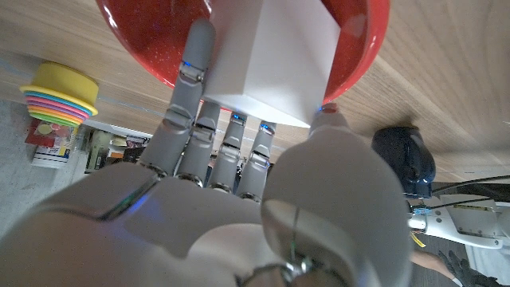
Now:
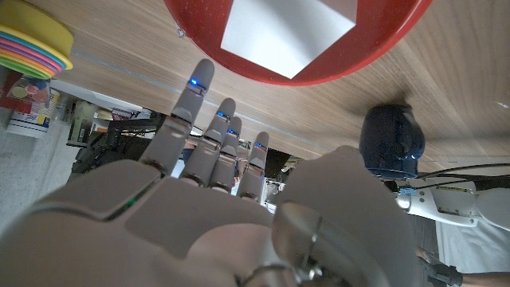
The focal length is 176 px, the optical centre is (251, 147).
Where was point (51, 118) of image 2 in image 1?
[71, 149]
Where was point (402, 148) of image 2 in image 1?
[412, 172]
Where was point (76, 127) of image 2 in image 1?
[93, 156]
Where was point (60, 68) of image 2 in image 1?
[87, 115]
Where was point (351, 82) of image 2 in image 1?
[356, 110]
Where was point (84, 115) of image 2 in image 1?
[100, 144]
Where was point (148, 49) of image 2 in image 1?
[164, 92]
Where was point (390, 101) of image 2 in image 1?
[397, 124]
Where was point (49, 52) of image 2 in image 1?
[80, 104]
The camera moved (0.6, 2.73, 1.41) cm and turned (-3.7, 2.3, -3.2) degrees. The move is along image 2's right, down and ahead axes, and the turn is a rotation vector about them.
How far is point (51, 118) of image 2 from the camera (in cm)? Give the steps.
Same point in image 1: (71, 149)
Lens distortion: small
With the camera's turn undone = (71, 149) rotated by (3.7, -2.3, 3.2) degrees = (56, 127)
Shift in y = 127 − 118 = 9 px, too small to triangulate
Depth by eye ≈ 81.4 cm
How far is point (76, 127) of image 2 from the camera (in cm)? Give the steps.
Same point in image 1: (93, 156)
Lens distortion: small
With the camera's turn undone = (93, 156) rotated by (3.7, -2.3, 3.2) degrees = (80, 135)
Shift in y = 135 − 127 = 8 px, too small to triangulate
Depth by eye ≈ 87.4 cm
